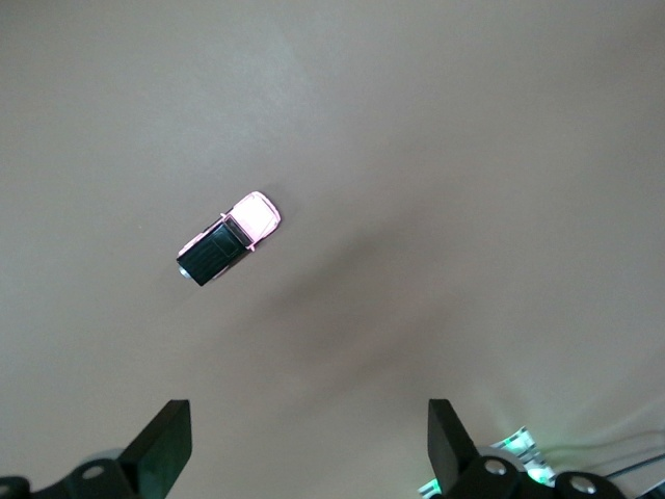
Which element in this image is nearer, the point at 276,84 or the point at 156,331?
the point at 276,84

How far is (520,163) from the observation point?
1.708 feet

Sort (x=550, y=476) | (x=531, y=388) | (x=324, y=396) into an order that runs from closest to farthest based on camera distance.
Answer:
1. (x=324, y=396)
2. (x=531, y=388)
3. (x=550, y=476)

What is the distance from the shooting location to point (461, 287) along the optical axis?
55.5cm

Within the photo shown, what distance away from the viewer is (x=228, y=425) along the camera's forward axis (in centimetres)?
56.7

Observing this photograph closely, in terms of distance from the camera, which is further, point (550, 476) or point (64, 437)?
point (550, 476)

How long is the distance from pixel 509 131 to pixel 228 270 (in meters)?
0.399

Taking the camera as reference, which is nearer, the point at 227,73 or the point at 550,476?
the point at 227,73

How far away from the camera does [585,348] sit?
1.980 ft

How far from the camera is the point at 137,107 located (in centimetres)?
45.4

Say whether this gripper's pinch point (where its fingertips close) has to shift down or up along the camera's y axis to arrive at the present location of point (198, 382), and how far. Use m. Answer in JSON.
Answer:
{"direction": "down", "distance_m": 0.112}

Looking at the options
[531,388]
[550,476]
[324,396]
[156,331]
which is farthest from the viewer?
[550,476]

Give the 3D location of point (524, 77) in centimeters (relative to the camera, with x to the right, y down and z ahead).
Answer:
(23.3, -21.8, 49.4)

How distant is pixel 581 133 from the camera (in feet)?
1.706

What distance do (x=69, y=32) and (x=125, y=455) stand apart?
1.595 ft

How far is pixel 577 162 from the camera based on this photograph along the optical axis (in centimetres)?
52.9

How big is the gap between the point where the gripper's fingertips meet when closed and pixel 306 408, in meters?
0.440

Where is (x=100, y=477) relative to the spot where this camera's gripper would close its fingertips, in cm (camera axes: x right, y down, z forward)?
(-5.1, -0.4, -6.0)

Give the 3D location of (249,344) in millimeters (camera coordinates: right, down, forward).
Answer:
(-115, 122, 541)

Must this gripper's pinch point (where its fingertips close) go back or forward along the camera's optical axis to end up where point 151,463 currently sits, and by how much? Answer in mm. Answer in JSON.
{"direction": "back", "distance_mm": 45}

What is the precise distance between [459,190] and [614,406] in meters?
0.449

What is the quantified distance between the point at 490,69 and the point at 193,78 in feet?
1.157

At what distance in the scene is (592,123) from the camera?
0.518 m

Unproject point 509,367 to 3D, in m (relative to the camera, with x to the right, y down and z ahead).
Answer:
(0.259, 0.169, 0.596)

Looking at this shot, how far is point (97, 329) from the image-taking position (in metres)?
0.512

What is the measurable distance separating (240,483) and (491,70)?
2.178ft

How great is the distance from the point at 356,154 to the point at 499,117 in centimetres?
18.6
